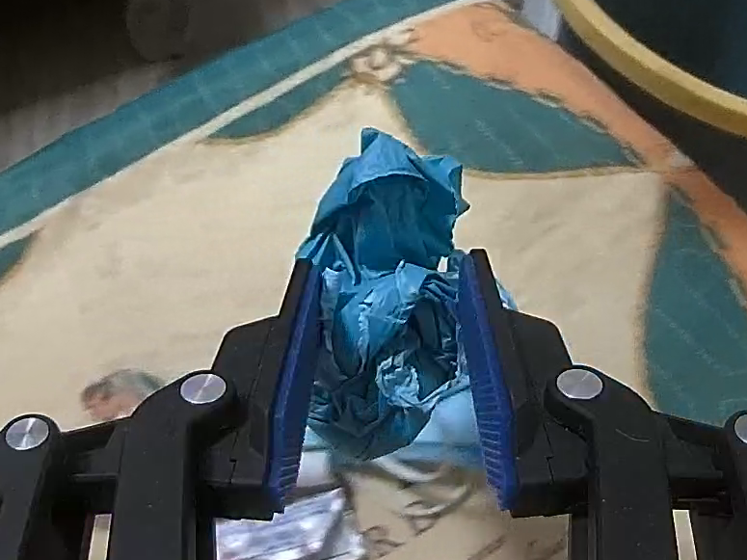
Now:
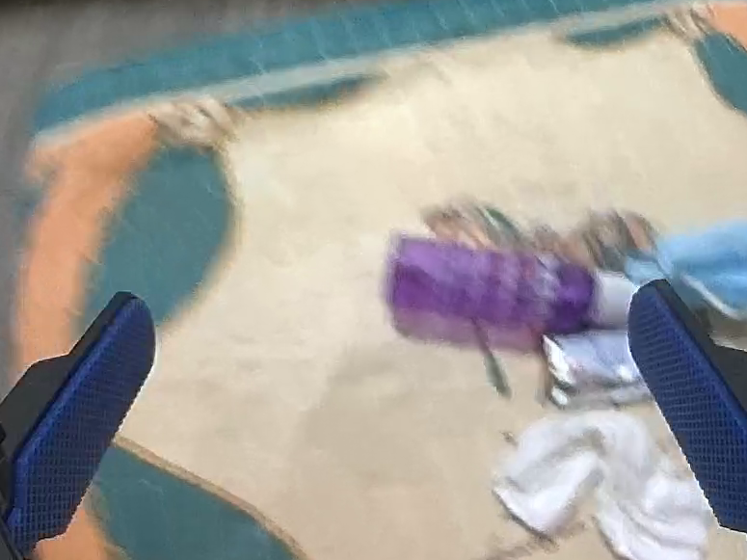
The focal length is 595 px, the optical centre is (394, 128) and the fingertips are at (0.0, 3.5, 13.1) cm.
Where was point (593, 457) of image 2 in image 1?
out of view
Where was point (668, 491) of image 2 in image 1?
out of view
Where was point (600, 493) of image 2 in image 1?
out of view
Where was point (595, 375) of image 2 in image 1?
out of view
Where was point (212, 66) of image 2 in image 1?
out of view
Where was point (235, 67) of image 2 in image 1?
out of view
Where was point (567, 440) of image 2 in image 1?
out of view
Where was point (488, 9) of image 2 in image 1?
[136, 126]
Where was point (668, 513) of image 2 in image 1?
out of view
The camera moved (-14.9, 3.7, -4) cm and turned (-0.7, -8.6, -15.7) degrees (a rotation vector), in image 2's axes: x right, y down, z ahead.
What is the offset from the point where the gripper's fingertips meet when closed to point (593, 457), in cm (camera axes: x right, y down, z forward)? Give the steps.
Same point in image 1: out of view, so can't triangulate
Depth: about 20.0 cm
Right of the camera: about 7.9 cm
Down from the camera: about 13.0 cm
Offset = (right, down, depth) - fingertips = (7.9, 13.0, 20.0) - (0.0, 3.5, 13.1) = (7.9, 9.5, 6.9) cm
Between the fingers? no
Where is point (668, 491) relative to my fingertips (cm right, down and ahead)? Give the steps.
Same point in image 1: out of view, so can't triangulate
Depth: about 18.7 cm
Right of the camera: about 11.0 cm
Down from the camera: about 14.5 cm
Offset = (right, down, depth) - fingertips = (11.0, 14.5, 18.7) - (0.0, 3.5, 13.1) = (11.0, 11.0, 5.6) cm
Between the fingers? no
